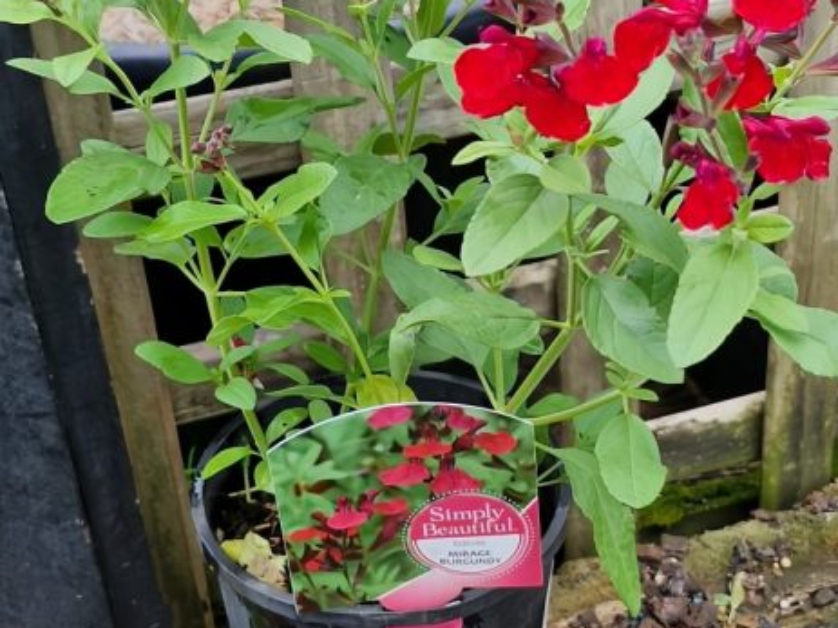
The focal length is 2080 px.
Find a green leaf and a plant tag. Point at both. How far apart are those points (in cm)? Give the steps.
Green leaf: pixel (607, 523), depth ~ 77.6 cm
Plant tag: pixel (408, 514), depth ~ 76.7 cm
Difference across the image ~ 7.4 cm
Depth difference = 77.6 - 76.7 = 0.9 cm
Distance = sqrt(difference across the image**2 + depth difference**2) = sqrt(7.4**2 + 0.9**2) = 7.5 cm
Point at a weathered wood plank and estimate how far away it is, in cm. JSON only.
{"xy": [123, 366], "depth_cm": 87.7}
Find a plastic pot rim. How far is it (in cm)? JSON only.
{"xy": [361, 610], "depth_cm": 78.1}
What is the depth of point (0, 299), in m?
0.825
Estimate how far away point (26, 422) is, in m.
0.857
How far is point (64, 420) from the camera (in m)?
0.863
